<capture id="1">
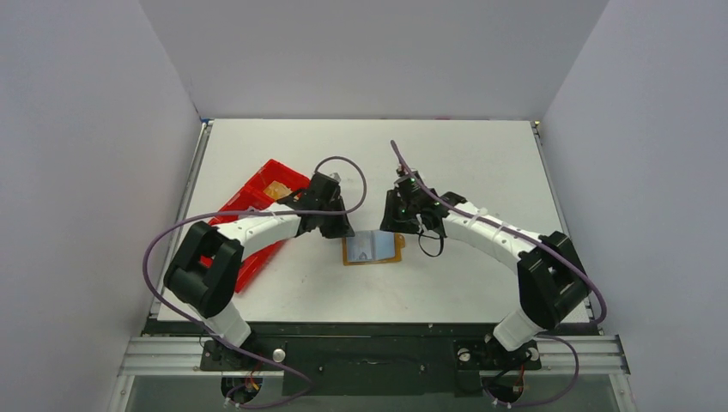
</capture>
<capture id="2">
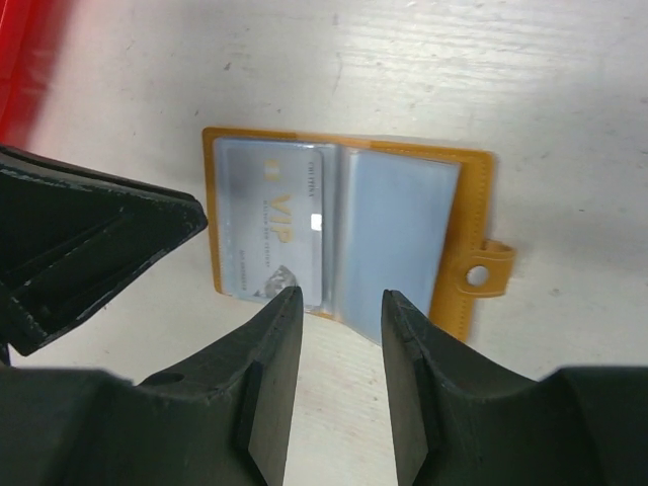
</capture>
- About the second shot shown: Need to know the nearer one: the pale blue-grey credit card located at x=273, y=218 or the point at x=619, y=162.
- Pretty sure it's the point at x=619, y=162.
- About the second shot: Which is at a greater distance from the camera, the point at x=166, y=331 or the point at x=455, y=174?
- It's the point at x=166, y=331.
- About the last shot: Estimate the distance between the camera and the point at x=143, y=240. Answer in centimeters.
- Estimated at 19.0cm.
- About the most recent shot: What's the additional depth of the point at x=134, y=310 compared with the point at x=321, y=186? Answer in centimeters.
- That's about 10.6cm.
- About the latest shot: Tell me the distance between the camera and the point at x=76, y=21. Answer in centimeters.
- Estimated at 27.5cm.
